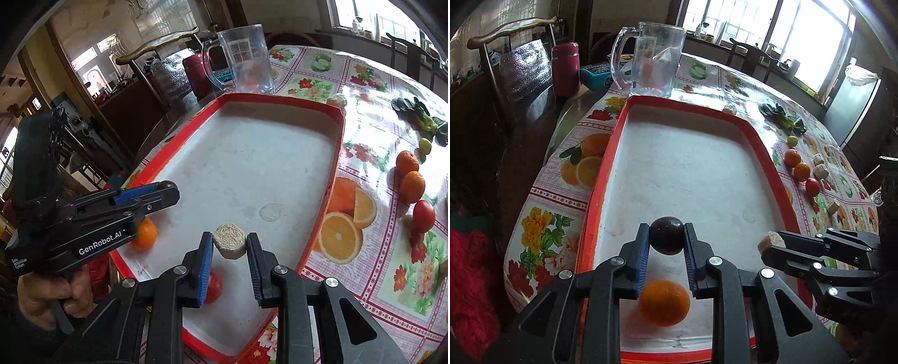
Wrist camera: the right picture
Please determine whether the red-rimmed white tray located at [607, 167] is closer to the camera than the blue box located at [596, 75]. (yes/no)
Yes.
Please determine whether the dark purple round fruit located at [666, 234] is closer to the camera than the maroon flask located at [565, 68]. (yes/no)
Yes.
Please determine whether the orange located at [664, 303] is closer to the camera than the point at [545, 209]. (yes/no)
Yes.
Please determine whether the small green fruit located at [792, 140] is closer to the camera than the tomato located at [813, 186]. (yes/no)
No.
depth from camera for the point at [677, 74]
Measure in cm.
Somewhere near 33.3 centimetres.
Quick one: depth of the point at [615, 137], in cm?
Roughly 15.8 centimetres.
